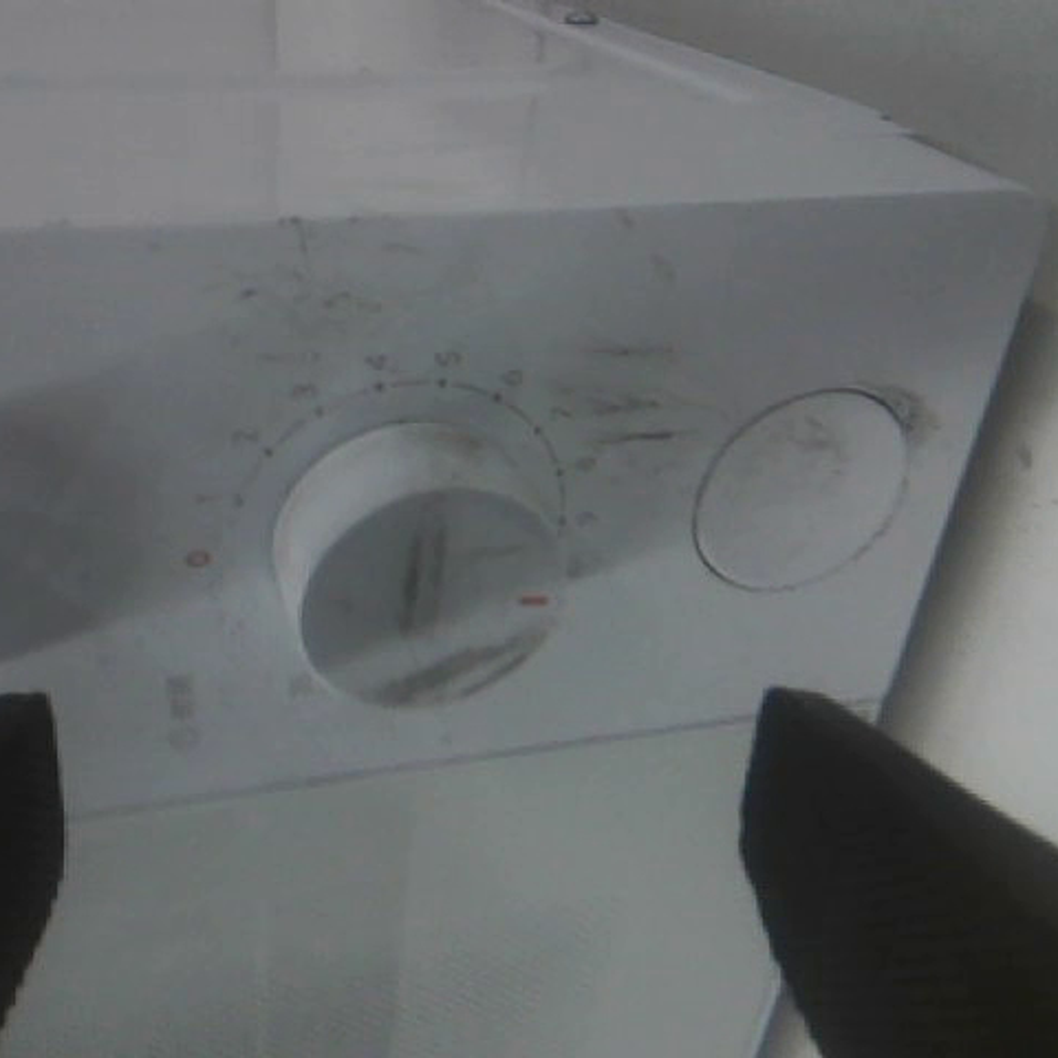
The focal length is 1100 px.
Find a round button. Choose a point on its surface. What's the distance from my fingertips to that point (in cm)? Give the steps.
Where the fingertips would meet: pixel (400, 772), depth ≈ 12.0 cm
Round button: pixel (801, 492), depth ≈ 16.6 cm
Ahead = object depth - fingertip depth = 16.6 - 12.0 = 4.6 cm
Right of the fingertips ≈ 6.0 cm
Down from the fingertips ≈ -3.0 cm
Straight-line distance = √(ahead² + right² + down²) = √(4.6² + 6.0² + (-3.0)²) = 8.1 cm
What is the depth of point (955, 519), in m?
0.20
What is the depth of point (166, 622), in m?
0.15
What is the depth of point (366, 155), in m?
0.15
